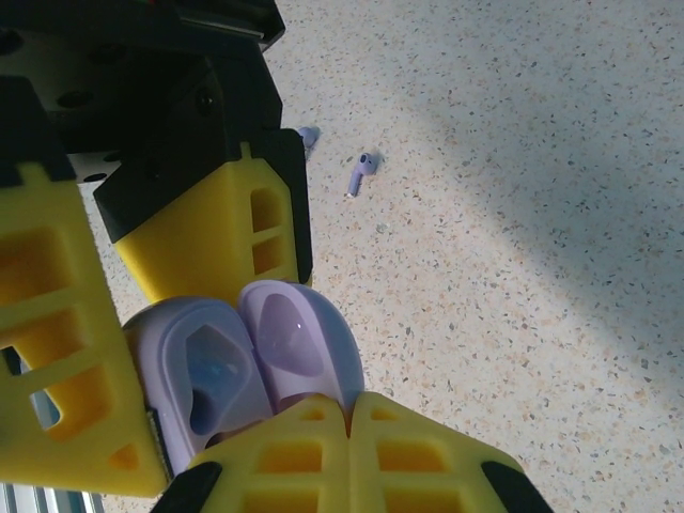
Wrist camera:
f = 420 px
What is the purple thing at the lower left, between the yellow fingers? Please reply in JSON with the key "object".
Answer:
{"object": "open earbud charging case"}
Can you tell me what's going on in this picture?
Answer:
Yellow and black gripper fingers surround an open lavender earbud case above a speckled pale surface, where two matching earbuds are lying.
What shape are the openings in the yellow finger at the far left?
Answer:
They are roughly four-sided with rounded corners.
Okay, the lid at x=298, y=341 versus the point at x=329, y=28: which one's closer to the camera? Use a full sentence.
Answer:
Checking the lid at x=298, y=341 against the point at x=329, y=28, the one with less depth is the lid at x=298, y=341.
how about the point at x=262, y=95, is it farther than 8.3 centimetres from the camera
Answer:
yes
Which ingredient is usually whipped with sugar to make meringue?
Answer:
Egg whites
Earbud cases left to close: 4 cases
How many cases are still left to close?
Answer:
4 cases
